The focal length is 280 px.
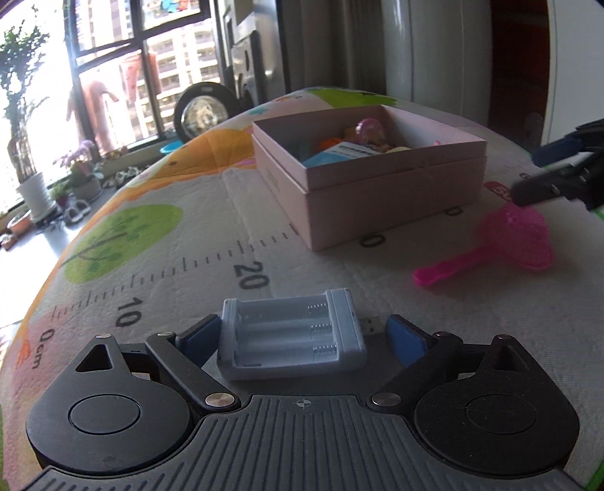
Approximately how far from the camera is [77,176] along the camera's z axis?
1687mm

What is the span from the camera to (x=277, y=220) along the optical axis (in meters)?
0.267

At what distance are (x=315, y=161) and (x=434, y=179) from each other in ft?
0.364

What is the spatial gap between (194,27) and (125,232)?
2.408m

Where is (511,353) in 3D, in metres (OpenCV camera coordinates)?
(0.072, 0.037, 0.074)

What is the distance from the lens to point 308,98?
1.932 ft

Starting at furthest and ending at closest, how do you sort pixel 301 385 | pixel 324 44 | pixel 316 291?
pixel 324 44, pixel 316 291, pixel 301 385

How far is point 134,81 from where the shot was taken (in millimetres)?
1826

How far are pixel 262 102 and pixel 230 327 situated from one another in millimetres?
1180

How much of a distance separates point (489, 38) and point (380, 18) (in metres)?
0.324

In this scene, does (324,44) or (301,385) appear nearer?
(301,385)

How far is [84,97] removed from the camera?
66.42 inches

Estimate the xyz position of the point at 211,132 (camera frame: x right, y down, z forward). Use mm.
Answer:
(-180, -225, 493)

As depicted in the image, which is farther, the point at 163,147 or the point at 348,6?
the point at 163,147

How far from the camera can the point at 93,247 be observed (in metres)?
0.269

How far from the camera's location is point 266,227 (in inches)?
10.21

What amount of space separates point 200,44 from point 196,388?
261.6cm

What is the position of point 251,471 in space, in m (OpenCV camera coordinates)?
(-0.010, 0.041, 0.040)

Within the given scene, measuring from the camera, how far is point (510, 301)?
0.161m

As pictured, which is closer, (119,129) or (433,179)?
(433,179)

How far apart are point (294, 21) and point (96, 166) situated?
2.133 m

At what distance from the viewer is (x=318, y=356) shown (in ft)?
0.429

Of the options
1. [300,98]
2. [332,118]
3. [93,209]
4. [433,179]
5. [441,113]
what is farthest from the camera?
[93,209]
